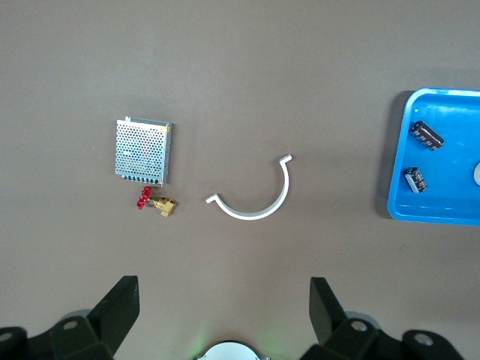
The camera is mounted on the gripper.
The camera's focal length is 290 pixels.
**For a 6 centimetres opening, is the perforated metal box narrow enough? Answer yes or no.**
no

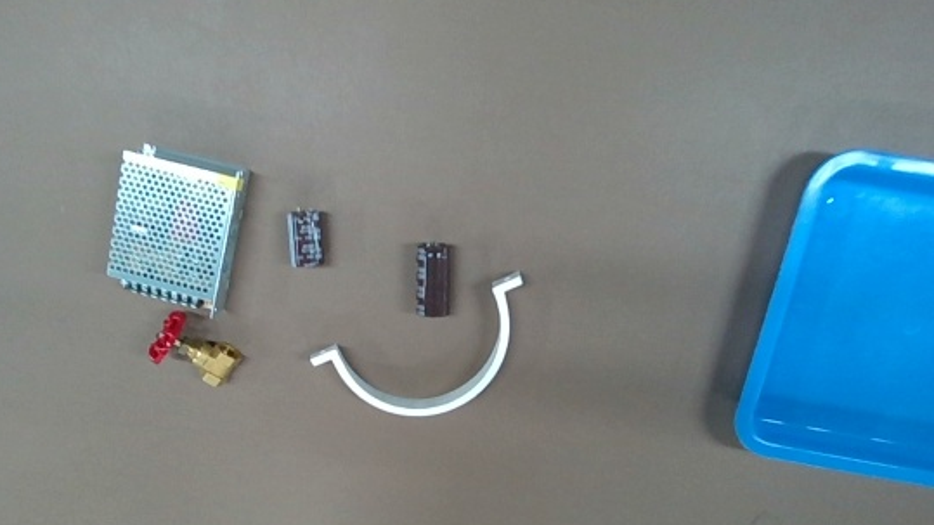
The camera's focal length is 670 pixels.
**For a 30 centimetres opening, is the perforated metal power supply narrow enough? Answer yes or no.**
yes

